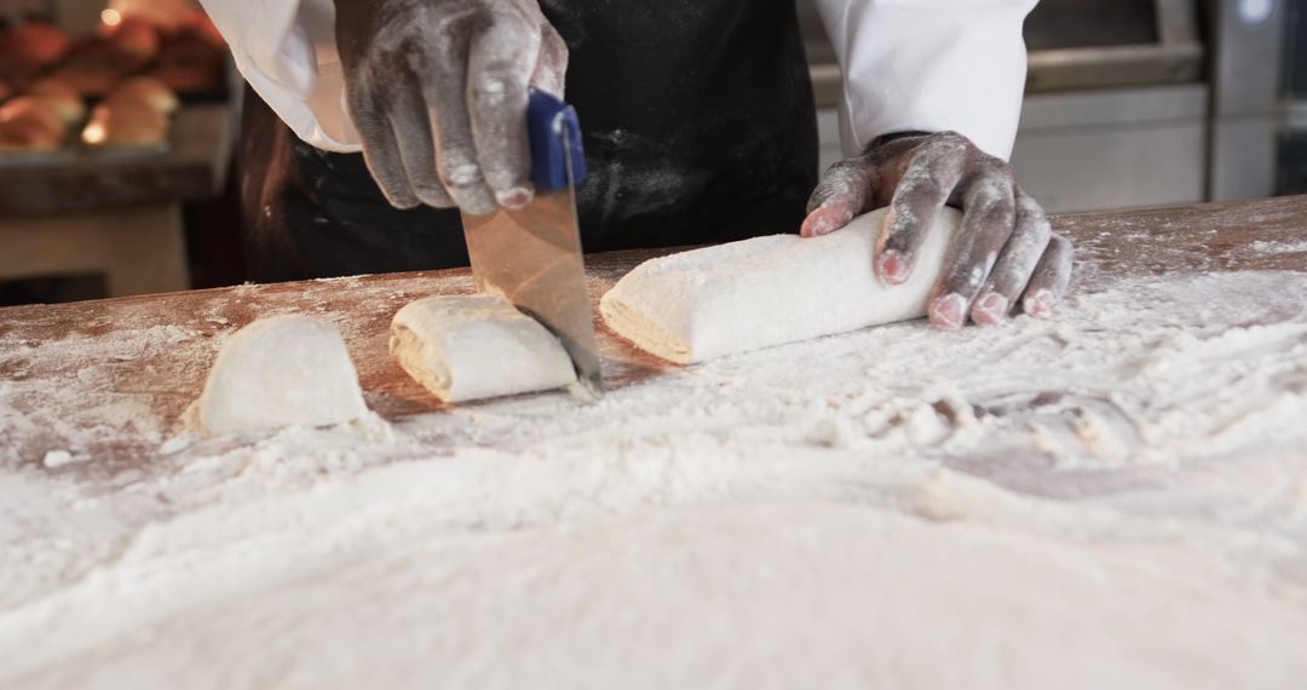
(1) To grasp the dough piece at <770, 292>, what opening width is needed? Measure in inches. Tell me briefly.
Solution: roughly 2.4in
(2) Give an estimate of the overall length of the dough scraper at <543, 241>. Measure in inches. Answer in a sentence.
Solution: It comes to about 6.4in.
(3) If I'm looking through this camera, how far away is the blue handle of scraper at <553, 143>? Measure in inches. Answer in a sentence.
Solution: It's 35.8in away.
